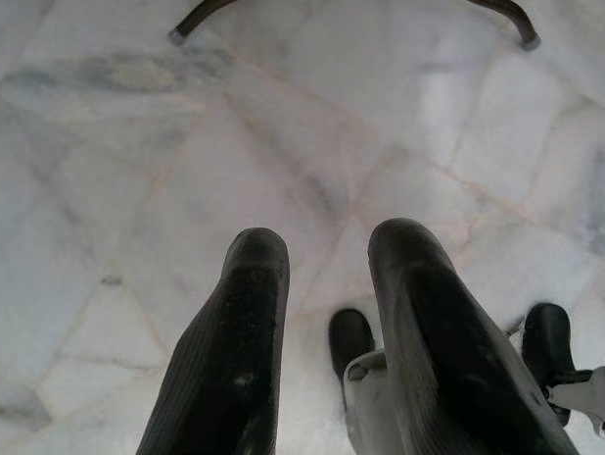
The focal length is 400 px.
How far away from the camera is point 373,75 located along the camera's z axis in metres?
0.69

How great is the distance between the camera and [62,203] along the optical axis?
648 mm

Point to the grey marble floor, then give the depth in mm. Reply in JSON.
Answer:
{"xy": [133, 139], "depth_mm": 662}

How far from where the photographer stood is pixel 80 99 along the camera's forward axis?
26.25 inches

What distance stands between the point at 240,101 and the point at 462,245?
0.45 metres

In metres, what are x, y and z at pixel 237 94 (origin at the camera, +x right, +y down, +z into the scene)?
(-0.111, -0.226, 0.675)

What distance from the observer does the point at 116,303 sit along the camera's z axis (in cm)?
63.6

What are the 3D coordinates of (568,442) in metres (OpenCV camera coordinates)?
(0.047, 0.038, 0.069)

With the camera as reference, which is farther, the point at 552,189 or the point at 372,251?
the point at 552,189

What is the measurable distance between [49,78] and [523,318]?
2.923 ft

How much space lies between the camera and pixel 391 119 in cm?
68.1

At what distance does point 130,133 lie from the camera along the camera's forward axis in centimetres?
66.3

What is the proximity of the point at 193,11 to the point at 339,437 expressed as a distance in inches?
28.40

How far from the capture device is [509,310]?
650mm

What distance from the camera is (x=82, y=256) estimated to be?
2.104 feet

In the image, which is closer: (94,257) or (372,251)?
(372,251)

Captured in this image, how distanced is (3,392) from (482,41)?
99.1 cm

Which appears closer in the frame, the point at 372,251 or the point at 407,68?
the point at 372,251
